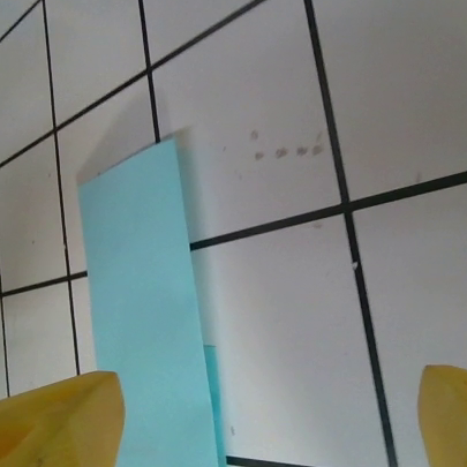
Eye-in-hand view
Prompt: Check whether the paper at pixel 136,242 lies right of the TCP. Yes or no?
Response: no

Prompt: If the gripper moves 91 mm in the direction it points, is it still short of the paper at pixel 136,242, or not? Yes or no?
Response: yes

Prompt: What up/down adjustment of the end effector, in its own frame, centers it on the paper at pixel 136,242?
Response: 48 mm down

